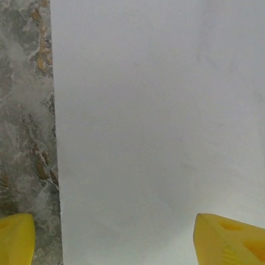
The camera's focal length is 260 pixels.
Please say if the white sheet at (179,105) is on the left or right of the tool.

right

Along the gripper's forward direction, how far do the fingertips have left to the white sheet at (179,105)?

about 3.1 centimeters

